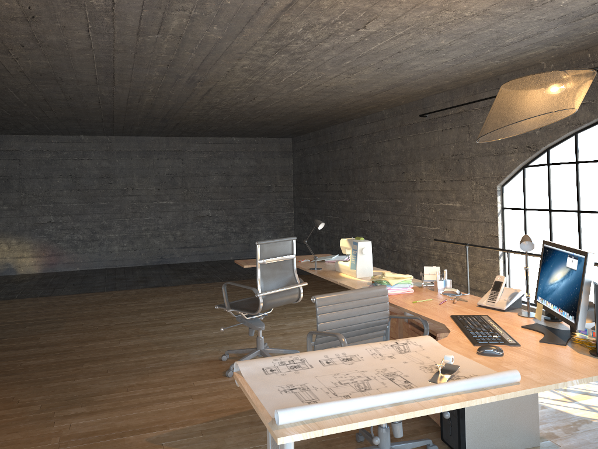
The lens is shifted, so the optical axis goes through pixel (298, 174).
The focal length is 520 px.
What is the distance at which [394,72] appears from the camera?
504cm

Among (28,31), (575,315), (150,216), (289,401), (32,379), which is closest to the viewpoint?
(289,401)

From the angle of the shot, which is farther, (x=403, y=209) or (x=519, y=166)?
(x=403, y=209)

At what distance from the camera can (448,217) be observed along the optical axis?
20.2ft

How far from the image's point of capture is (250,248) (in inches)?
437

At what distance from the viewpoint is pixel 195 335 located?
501 cm

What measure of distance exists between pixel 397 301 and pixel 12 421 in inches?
98.2

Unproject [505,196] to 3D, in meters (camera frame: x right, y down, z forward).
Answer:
(11.30, 1.22, 28.20)

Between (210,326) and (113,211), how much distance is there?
5648 mm

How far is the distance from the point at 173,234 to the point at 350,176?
4095mm

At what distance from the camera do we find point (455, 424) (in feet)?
8.79

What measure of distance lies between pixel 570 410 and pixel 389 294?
1323mm

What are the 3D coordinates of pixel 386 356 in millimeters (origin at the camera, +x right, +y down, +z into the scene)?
(343, 715, 2026)

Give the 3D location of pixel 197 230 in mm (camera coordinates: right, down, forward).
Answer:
(-2120, 1169, 10722)

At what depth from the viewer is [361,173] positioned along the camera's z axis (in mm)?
8283

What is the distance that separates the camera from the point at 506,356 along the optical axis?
1.99 metres

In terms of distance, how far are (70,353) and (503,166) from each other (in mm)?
4476

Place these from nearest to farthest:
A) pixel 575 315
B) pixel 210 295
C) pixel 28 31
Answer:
pixel 575 315, pixel 28 31, pixel 210 295

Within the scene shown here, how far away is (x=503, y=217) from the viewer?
5366 mm

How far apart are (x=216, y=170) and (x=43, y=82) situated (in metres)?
5.87

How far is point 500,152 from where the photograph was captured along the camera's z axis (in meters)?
5.32

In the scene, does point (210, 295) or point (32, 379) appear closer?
point (32, 379)
